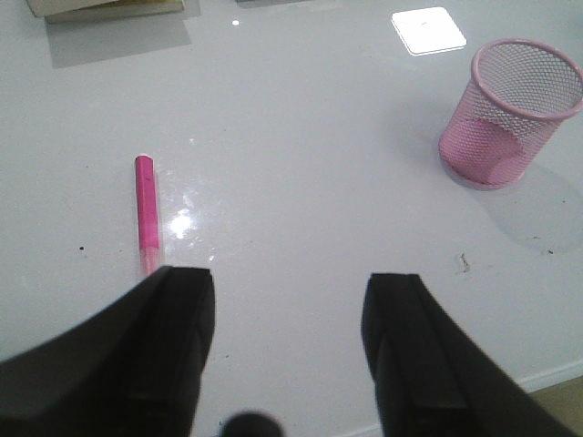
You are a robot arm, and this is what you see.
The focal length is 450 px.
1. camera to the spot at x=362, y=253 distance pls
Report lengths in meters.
The depth is 0.367 meters.
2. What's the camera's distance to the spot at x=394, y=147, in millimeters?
Roughly 428 millimeters.
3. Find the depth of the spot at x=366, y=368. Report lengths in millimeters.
Maybe 316 millimeters.
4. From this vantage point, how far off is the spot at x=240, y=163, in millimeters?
About 416 millimeters.
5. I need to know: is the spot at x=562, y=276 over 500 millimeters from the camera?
No.
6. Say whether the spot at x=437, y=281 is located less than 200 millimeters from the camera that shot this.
No.
